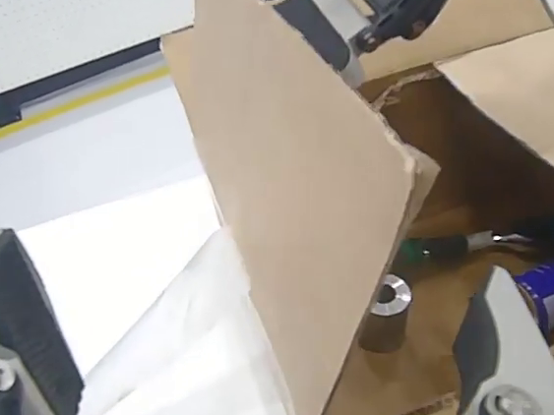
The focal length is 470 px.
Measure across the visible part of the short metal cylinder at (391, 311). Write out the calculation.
Actual span: about 5.9 cm
Edge pixels: (374, 352), (405, 282)
Apparent span = sqrt((405 - 374)^2 + (352 - 282)^2) = 77 px
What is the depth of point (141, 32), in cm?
224.8
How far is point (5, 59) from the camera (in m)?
2.100
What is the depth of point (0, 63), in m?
2.101
